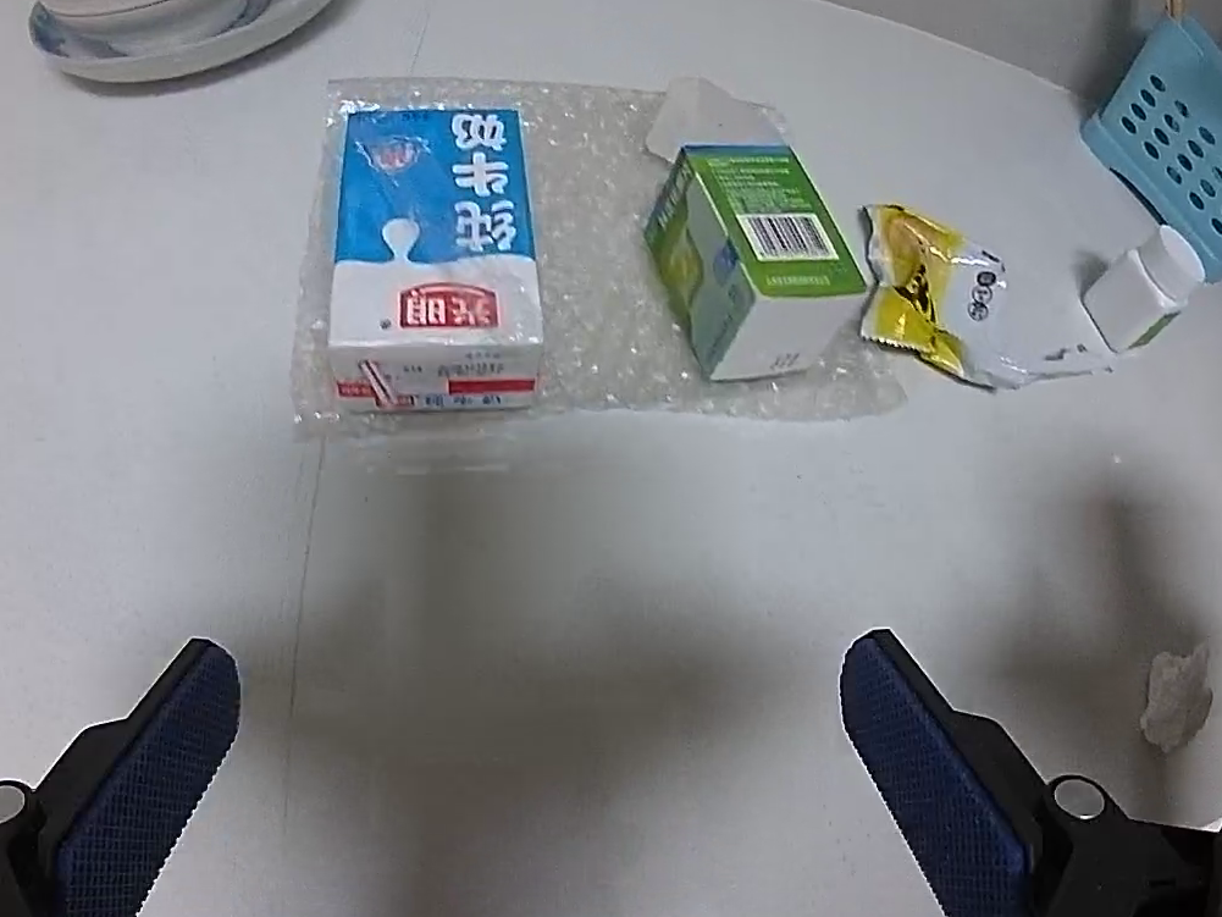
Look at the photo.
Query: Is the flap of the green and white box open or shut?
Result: open
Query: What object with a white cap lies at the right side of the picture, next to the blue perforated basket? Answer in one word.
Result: bottle
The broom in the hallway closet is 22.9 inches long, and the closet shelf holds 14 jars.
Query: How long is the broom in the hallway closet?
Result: 22.9 inches
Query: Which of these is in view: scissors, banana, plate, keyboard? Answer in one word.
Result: plate
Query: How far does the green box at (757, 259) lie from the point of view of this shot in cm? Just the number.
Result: 23.1
